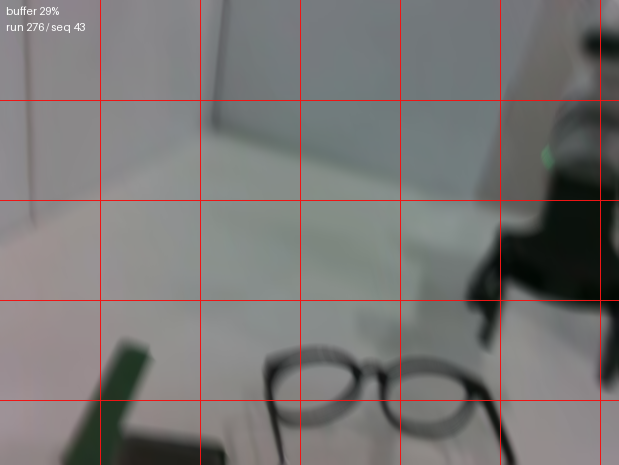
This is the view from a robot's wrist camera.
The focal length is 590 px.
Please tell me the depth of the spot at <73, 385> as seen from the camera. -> Around 377mm.
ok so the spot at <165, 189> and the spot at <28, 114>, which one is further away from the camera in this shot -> Farther: the spot at <165, 189>
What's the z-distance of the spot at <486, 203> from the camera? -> Maybe 810mm.
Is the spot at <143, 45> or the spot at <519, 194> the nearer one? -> Closer: the spot at <143, 45>
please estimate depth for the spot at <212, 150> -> That's 788mm.
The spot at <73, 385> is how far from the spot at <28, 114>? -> About 236mm.
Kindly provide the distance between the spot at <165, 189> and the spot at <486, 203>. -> My estimate is 433mm.
